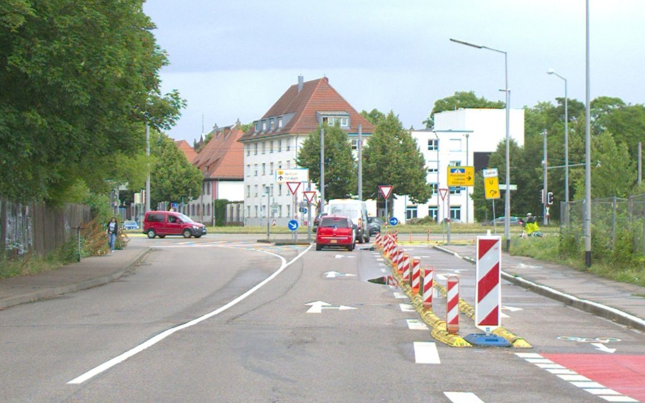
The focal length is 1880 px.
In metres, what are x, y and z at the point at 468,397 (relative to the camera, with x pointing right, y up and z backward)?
(1.19, -1.58, -15.22)

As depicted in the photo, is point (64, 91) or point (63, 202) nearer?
point (64, 91)

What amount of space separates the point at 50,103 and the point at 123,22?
2.21 meters

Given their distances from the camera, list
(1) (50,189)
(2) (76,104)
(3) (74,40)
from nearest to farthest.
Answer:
(3) (74,40) → (2) (76,104) → (1) (50,189)

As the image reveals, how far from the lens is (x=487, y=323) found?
2549cm

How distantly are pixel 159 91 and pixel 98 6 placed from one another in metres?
7.29

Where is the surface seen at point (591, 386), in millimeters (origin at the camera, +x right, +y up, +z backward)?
(2326, -1595, -16278)

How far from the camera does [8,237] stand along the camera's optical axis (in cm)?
4558

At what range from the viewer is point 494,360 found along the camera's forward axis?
19.0m

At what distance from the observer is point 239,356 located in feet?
61.3

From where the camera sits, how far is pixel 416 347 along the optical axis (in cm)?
2055

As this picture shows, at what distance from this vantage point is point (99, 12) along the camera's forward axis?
37.5m

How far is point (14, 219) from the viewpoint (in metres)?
46.4

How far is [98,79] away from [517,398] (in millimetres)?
23839

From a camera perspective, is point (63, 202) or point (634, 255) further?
point (63, 202)

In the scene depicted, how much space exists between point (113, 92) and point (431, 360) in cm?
2184

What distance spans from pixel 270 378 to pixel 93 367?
1.86 metres

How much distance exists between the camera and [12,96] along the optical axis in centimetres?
3793

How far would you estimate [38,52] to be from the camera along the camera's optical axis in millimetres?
37238

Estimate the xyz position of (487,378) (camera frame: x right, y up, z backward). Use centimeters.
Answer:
(150, -159, -1700)

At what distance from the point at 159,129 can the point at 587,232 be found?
52.0 ft

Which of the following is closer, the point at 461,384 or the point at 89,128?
the point at 461,384

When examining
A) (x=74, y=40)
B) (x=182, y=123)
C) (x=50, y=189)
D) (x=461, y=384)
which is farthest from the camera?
(x=182, y=123)
